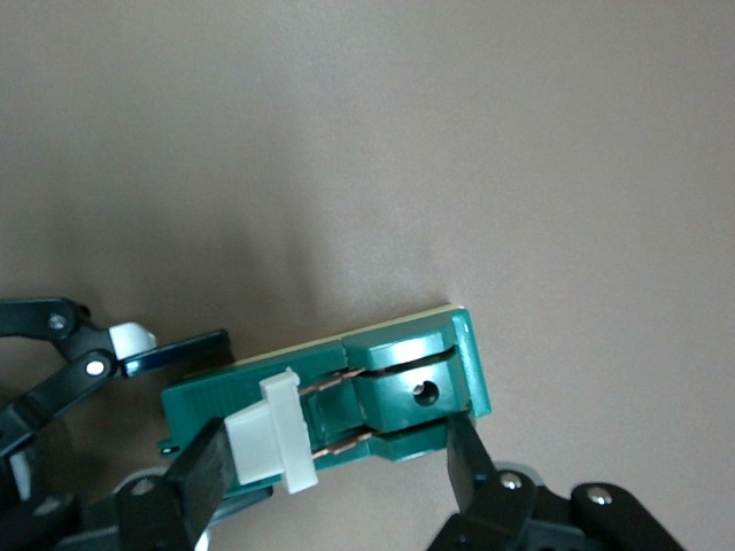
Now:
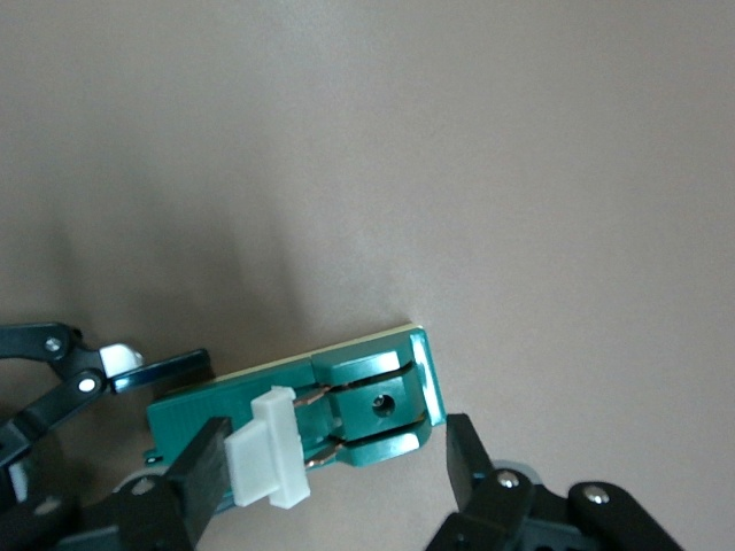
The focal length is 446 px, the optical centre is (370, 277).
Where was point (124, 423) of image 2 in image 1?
[137, 409]
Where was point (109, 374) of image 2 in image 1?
[120, 356]
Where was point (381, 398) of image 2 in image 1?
[422, 386]
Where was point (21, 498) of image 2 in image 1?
[24, 493]
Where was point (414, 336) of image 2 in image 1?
[456, 318]
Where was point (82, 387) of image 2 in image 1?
[89, 370]
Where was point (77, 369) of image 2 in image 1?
[84, 350]
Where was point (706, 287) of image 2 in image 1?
out of view
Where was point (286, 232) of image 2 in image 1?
[313, 202]
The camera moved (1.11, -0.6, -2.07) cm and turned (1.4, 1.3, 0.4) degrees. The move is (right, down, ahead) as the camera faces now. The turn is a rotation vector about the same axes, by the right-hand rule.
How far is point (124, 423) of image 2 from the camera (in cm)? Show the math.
Same point in image 1: (137, 409)
Lens distortion: small
Without the rotation = (137, 409) rotated by (-1.4, -1.3, -0.4) degrees = (123, 424)
Disparity in x = 123 - 124 = -1 px, too small to triangulate
Depth ~ 20.5 cm
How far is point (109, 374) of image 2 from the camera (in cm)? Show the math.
Same point in image 1: (120, 356)
Lens distortion: small
Without the rotation = (120, 356) rotated by (-1.4, -1.3, -0.4) degrees = (106, 370)
Disparity in y = 370 - 374 = -4 px, too small to triangulate
Depth ~ 17.9 cm
